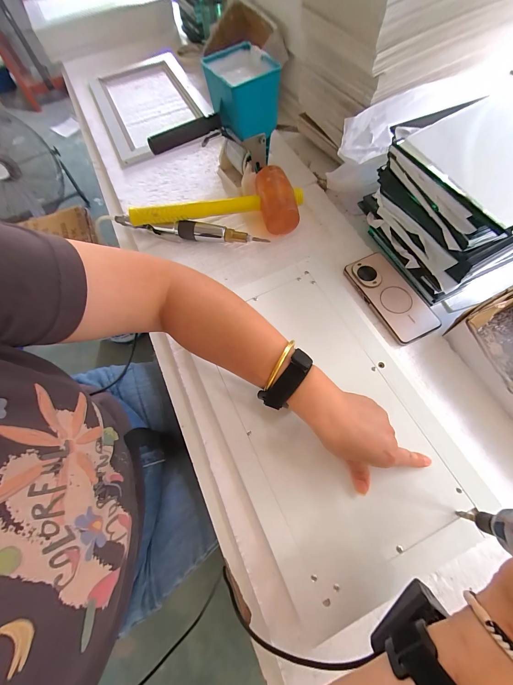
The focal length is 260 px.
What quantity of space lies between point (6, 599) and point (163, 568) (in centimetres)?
28.9

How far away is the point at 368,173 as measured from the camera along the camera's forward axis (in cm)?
46.9

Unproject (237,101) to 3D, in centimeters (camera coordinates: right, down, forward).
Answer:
(-3.2, -41.2, 45.1)

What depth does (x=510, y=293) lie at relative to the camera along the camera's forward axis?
389mm

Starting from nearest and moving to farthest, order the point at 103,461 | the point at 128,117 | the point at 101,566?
the point at 101,566
the point at 103,461
the point at 128,117

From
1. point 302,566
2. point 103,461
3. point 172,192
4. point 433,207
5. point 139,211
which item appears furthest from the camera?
point 172,192

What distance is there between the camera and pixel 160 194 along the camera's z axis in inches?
22.93

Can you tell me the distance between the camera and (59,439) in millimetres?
211

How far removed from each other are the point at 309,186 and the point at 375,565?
639 millimetres

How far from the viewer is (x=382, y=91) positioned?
16.96 inches

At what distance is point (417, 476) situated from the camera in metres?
0.318

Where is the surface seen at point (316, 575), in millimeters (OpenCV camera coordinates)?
(66, 255, 289)

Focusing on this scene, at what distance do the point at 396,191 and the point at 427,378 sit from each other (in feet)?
0.948

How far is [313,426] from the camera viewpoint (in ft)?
0.879

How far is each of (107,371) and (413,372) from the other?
0.531 metres

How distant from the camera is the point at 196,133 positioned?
1.440 feet

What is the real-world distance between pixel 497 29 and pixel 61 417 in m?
0.844

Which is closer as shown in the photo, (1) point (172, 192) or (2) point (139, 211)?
(2) point (139, 211)

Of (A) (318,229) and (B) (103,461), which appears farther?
(A) (318,229)

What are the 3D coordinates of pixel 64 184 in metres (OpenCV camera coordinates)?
(-1.287, -1.062, 1.775)

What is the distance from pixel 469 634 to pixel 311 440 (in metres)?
0.192

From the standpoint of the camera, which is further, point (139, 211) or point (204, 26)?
point (204, 26)

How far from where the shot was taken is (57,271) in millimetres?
207
